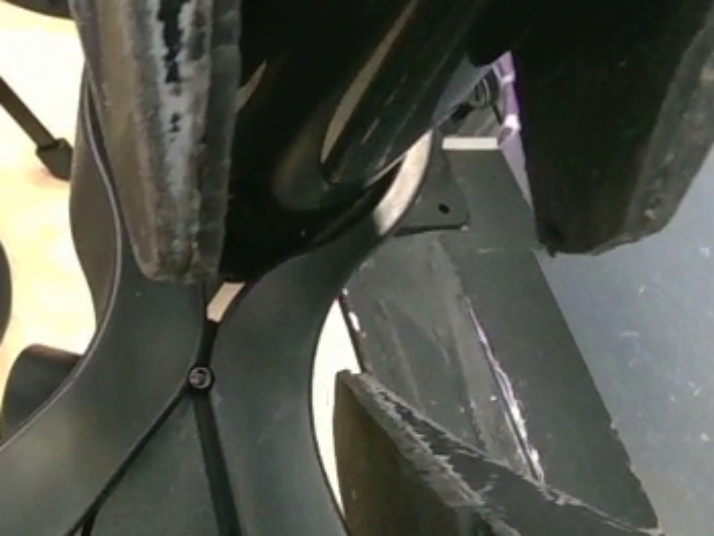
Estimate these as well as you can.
The camera sees the spot at (309,240) at a depth of 0.107m.
The estimated depth of the spot at (540,3) from the camera is 0.084m.
The camera is separated from the spot at (319,356) by 0.395m.
